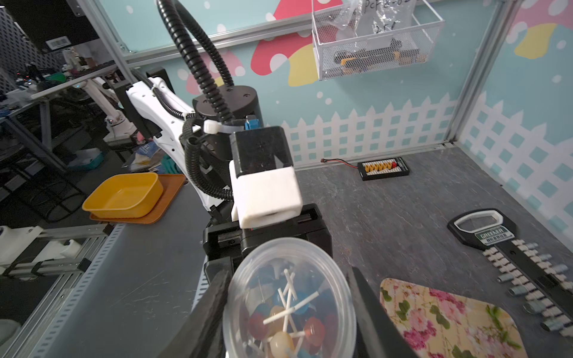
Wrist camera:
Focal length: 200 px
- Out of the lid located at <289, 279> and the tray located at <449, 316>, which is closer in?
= lid
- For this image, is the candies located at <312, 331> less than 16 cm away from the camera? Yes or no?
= Yes
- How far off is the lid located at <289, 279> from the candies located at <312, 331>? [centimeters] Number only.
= 2.1
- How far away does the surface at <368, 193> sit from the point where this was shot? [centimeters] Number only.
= 62.2
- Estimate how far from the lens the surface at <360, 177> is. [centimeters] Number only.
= 67.2
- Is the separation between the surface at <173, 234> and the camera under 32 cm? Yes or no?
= No
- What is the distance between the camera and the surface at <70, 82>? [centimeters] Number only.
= 65.3
